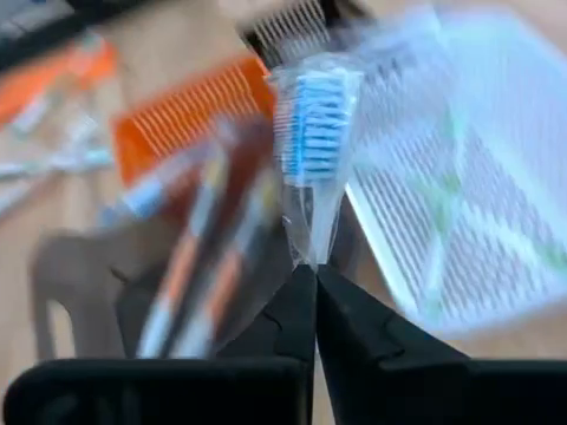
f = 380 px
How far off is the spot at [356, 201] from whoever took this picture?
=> ~30.4 cm
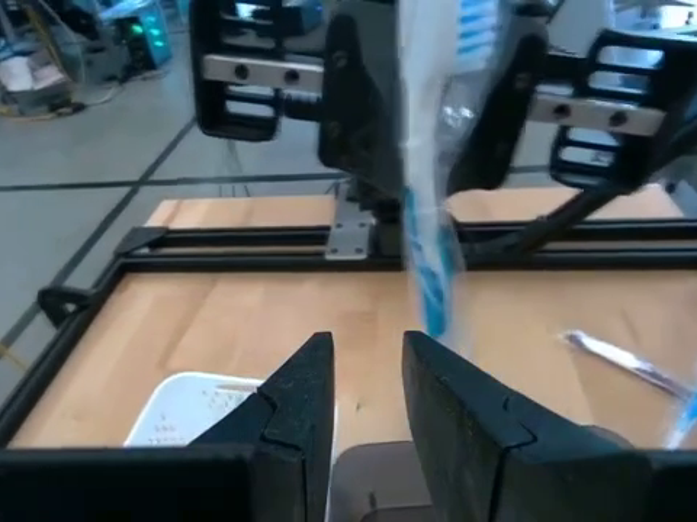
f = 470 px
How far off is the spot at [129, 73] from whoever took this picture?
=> ~421.4 cm
